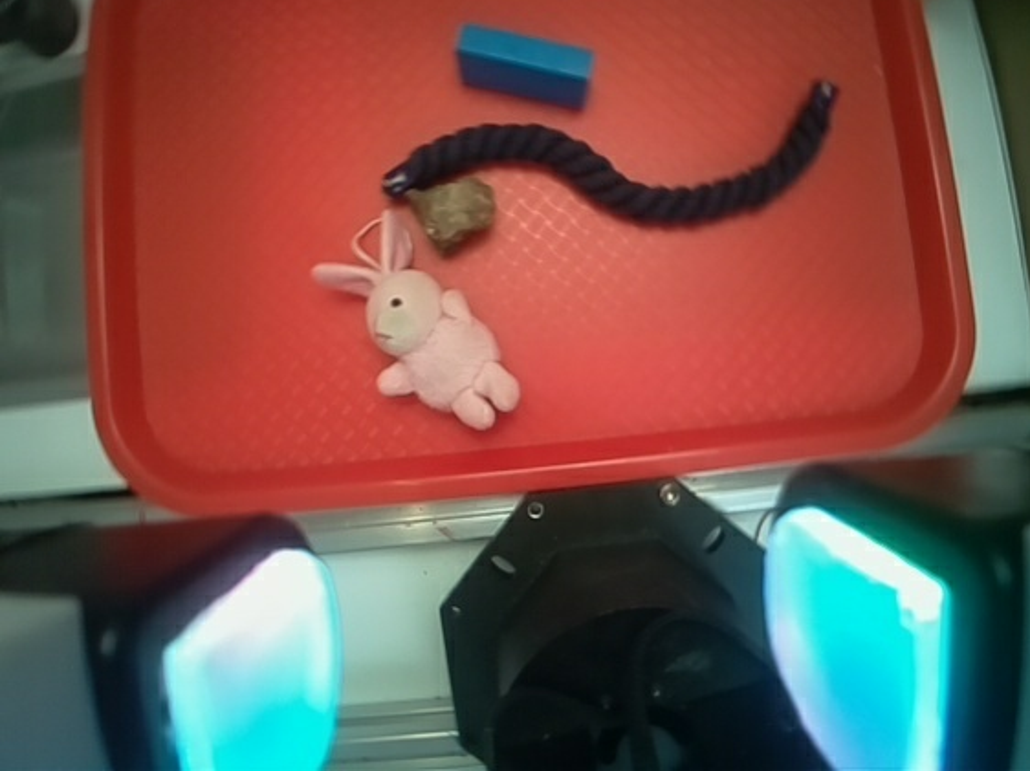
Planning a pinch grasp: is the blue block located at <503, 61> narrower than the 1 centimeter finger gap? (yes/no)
no
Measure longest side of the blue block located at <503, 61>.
5.9 centimeters
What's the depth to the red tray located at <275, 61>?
28.7 centimeters
